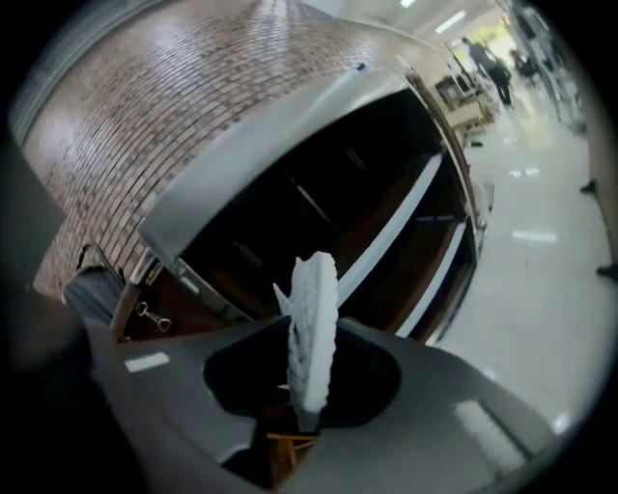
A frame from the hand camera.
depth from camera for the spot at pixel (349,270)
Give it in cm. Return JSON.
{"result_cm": 29.9}
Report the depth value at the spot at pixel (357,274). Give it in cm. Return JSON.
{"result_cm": 29.8}
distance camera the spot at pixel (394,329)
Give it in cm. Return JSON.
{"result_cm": 38.7}
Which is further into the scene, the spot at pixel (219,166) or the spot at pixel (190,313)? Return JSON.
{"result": "spot at pixel (190,313)"}
